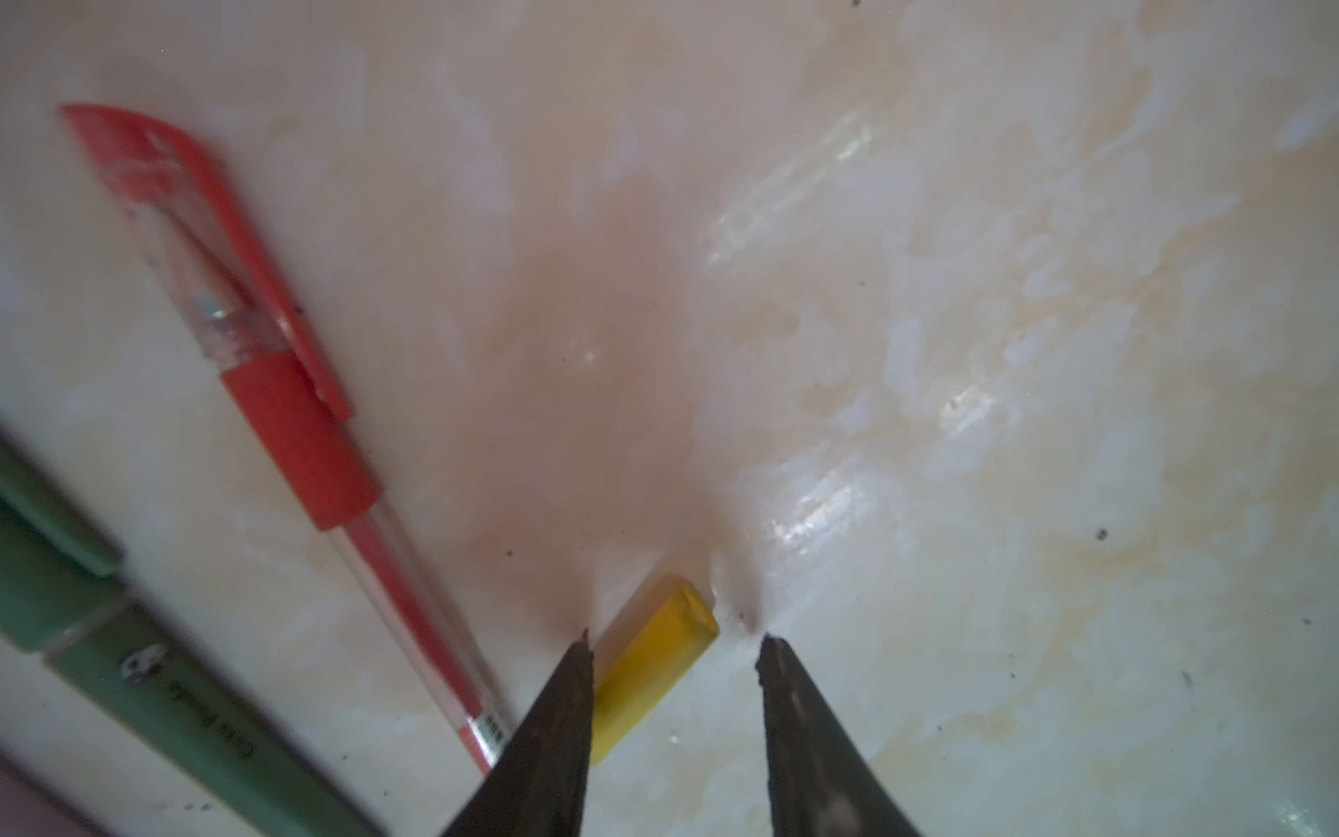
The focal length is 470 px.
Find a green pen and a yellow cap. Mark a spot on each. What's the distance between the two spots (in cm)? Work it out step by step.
Green pen: at (202, 722), depth ~ 9.5 cm
Yellow cap: at (639, 669), depth ~ 9.4 cm
Gap in the image plane ~ 8.9 cm
Depth gap = 9.5 - 9.4 = 0.1 cm
Distance = sqrt(gap in the image plane**2 + depth gap**2) = sqrt(8.9**2 + 0.1**2) = 8.9 cm
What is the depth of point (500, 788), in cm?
6.0
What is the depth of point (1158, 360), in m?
0.091
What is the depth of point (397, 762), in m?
0.109
